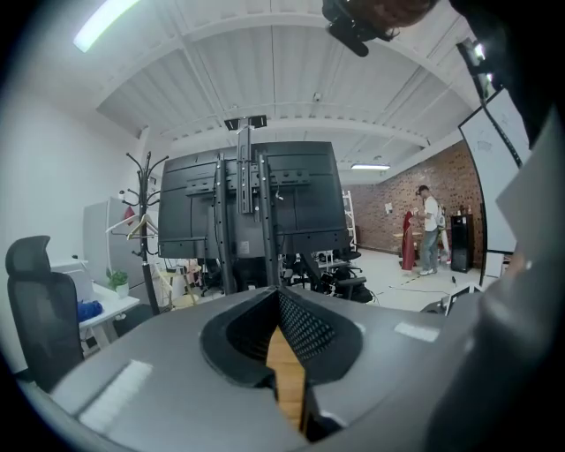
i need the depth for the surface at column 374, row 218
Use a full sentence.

The range from the camera to the surface at column 374, row 218 is 4059 millimetres.

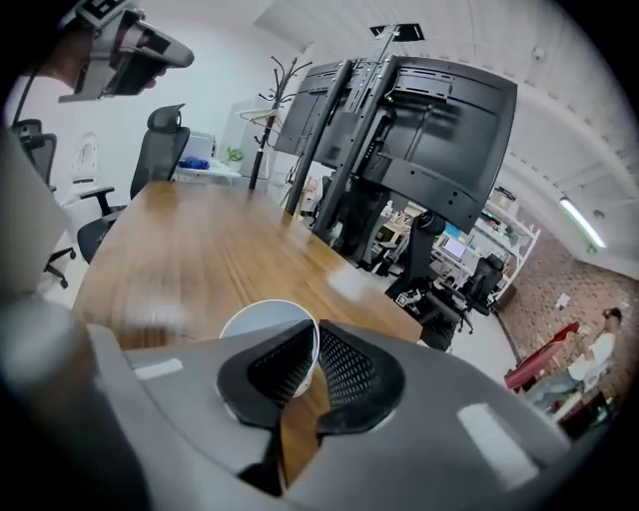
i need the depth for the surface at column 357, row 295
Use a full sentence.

The range from the camera to the surface at column 357, row 295 is 322 millimetres.

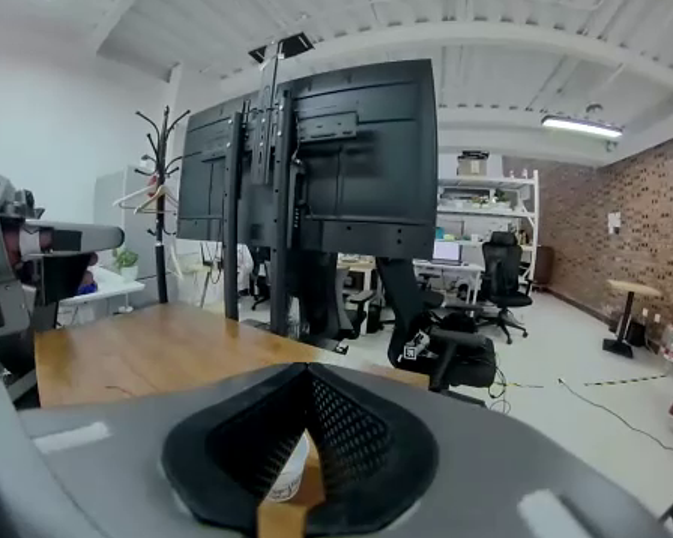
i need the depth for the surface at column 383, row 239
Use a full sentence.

The range from the camera to the surface at column 383, row 239 is 647 millimetres.

